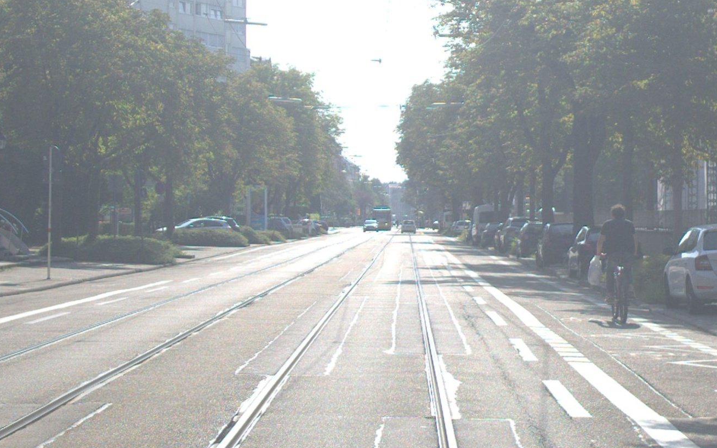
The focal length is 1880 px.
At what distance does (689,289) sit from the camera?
32465mm

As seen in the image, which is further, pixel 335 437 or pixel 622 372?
pixel 622 372

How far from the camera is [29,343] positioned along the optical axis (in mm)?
21591

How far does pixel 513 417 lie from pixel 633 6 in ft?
78.7

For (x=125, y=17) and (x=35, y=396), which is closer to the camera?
(x=35, y=396)

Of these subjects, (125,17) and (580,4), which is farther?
(125,17)

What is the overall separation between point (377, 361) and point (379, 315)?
860cm

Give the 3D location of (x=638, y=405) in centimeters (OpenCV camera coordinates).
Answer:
(227, 146, 1515)

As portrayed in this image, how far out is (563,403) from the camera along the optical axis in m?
15.1

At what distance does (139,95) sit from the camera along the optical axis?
2414 inches

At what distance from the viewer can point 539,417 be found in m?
14.1

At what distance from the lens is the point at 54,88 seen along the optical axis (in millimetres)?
63408

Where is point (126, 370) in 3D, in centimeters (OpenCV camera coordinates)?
(-224, 141, 1827)

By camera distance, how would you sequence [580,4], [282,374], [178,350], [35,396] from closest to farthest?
[35,396] → [282,374] → [178,350] → [580,4]

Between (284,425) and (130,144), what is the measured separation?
199ft

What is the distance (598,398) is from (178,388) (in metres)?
3.66

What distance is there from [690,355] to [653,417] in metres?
6.65

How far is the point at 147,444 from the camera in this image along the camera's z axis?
40.4 ft

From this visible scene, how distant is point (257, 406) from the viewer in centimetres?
1491

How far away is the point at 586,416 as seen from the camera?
1380 cm

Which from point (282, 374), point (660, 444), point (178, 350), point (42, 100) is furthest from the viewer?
point (42, 100)

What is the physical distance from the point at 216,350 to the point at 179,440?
8086mm

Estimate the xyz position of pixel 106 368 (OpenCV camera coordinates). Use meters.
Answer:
(-2.45, 1.39, 18.35)
